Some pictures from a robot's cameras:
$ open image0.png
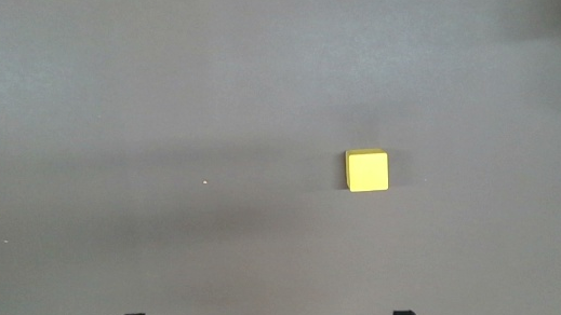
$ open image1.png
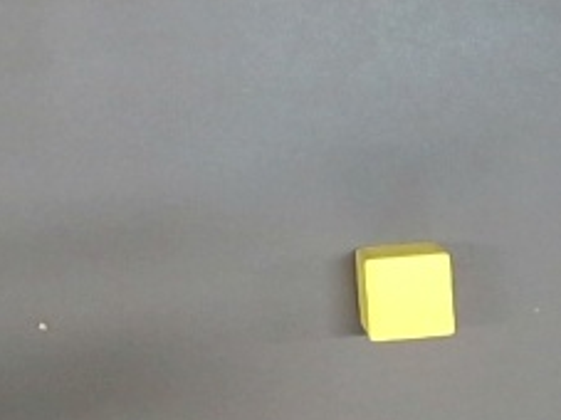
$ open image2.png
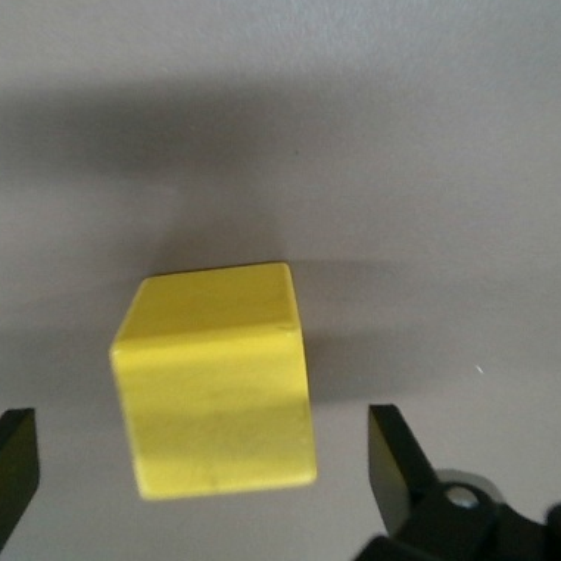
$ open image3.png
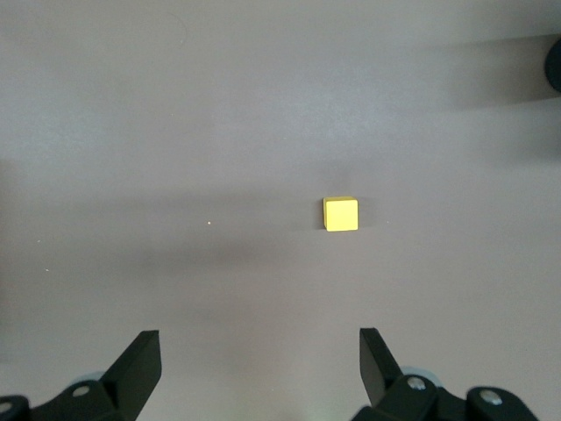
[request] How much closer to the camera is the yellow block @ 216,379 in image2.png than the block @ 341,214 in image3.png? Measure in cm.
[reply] 38.8 centimetres
